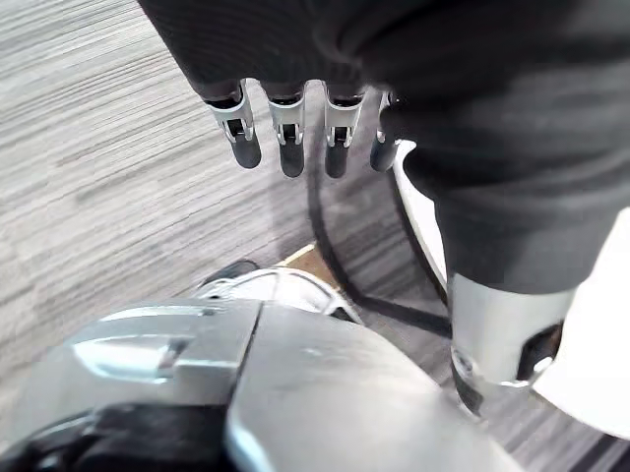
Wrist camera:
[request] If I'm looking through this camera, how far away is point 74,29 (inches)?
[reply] About 20.3 inches
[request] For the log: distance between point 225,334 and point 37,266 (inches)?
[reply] About 21.0 inches
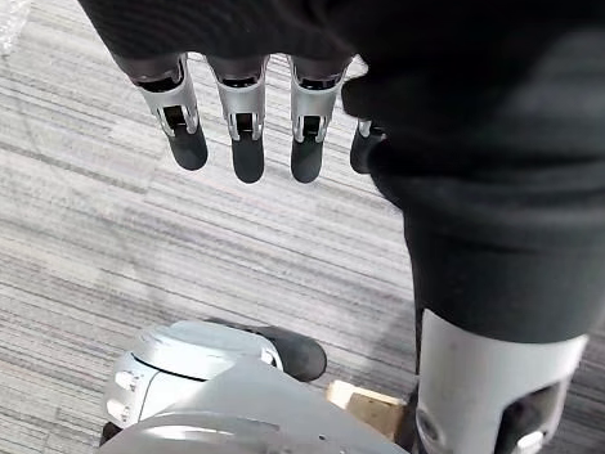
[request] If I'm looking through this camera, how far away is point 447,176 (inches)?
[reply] About 2.3 inches
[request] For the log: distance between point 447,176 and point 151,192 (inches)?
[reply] About 22.7 inches
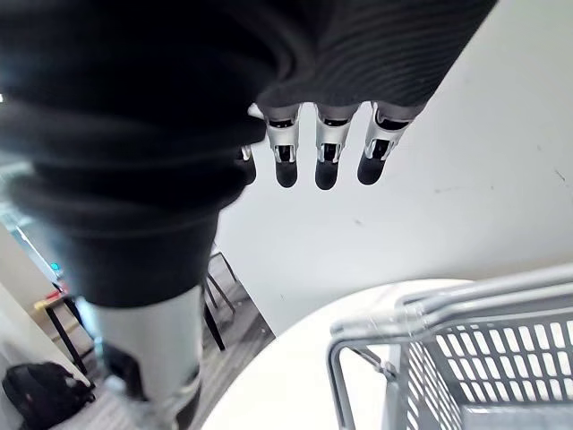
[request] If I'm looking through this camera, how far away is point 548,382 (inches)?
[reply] About 11.4 inches
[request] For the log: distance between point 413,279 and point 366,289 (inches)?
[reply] About 4.4 inches
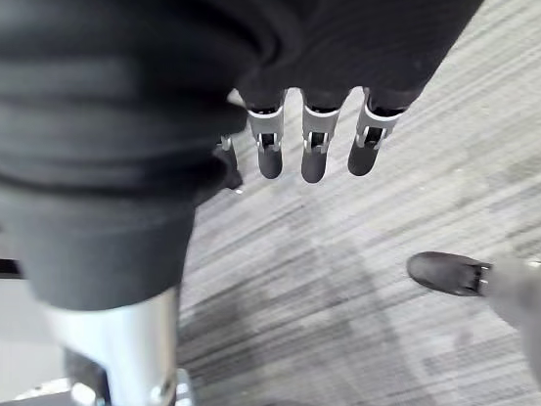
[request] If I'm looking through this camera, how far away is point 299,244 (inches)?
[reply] About 26.0 inches
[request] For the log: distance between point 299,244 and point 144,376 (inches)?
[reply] About 22.6 inches
